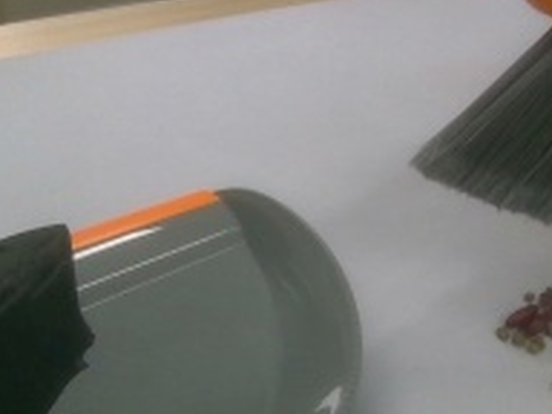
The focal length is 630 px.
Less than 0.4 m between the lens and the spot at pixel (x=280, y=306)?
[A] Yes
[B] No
A
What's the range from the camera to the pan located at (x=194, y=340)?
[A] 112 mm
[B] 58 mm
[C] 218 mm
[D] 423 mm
C
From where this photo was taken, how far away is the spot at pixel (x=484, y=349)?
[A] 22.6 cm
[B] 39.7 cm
A
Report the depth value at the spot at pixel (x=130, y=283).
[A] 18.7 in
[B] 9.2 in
B
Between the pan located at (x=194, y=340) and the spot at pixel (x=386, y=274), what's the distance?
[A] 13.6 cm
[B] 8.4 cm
B
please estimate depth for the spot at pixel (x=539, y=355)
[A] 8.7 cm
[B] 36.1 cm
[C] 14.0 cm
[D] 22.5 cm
D
